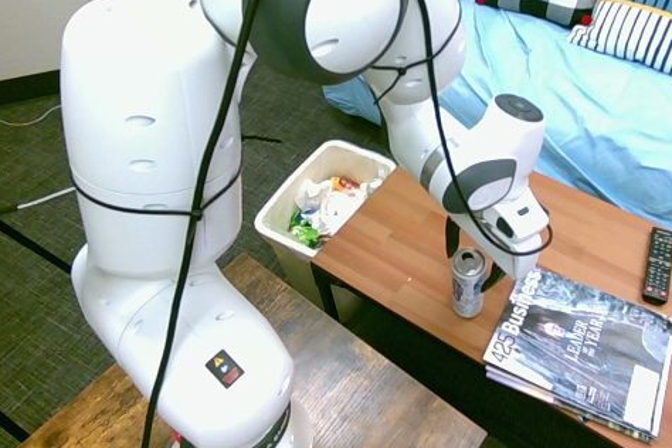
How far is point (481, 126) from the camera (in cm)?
69.7
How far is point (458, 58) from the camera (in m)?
0.51
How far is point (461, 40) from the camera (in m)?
0.50
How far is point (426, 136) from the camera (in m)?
0.71
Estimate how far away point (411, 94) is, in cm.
51.2
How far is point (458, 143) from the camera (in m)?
0.69
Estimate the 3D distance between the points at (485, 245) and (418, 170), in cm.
20.9
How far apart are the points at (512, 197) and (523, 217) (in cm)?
3.2
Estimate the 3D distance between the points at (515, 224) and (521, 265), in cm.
6.8
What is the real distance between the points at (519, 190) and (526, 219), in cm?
4.1
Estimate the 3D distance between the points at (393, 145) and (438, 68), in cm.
25.6
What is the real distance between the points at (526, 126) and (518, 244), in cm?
17.8
